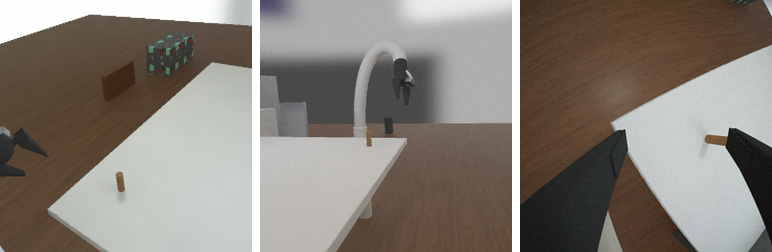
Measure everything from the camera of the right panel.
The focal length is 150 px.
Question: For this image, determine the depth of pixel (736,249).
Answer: approx. 49.1 cm

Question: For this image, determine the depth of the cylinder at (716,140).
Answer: approx. 32.0 cm

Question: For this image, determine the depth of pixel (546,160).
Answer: approx. 73.6 cm

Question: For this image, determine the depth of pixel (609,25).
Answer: approx. 84.4 cm

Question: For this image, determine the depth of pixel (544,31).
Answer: approx. 68.3 cm

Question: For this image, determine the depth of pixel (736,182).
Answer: approx. 42.6 cm

